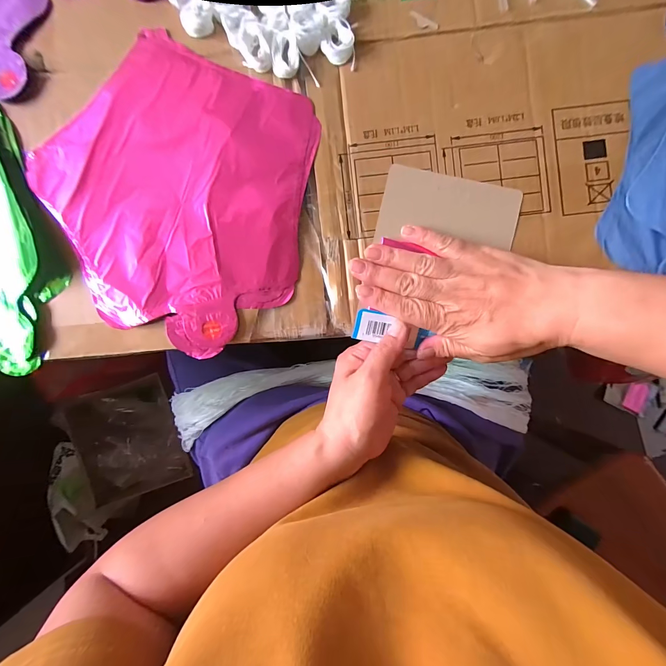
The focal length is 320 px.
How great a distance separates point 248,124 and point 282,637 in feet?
1.122

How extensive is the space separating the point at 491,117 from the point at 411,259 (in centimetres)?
14.6

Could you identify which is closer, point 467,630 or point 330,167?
point 467,630

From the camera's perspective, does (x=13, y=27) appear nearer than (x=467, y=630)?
No

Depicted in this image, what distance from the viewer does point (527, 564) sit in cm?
15.2

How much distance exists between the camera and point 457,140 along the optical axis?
0.273m

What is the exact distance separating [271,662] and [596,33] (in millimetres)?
477

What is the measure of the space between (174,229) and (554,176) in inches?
12.83

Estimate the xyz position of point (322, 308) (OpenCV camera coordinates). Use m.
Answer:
(-0.009, -0.022, 0.277)

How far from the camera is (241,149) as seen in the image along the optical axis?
0.275m

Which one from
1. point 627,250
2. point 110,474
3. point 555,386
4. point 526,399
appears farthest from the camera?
point 555,386

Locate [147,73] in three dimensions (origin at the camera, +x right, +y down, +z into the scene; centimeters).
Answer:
(-16.4, -22.9, 28.2)

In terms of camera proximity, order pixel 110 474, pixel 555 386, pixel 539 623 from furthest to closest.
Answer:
pixel 555 386, pixel 110 474, pixel 539 623

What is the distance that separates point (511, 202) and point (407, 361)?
161 mm

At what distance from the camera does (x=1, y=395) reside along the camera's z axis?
2.042ft

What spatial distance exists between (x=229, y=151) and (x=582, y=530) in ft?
2.560

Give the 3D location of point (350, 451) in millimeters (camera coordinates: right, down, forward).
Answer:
(13, 90, 242)

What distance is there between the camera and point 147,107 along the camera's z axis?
28.3cm

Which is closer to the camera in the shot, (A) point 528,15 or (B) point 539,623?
(B) point 539,623

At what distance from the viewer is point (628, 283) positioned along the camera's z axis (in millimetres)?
198

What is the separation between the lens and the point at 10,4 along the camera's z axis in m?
0.293

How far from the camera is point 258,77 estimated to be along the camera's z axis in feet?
0.919

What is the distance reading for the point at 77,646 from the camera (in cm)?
17.2
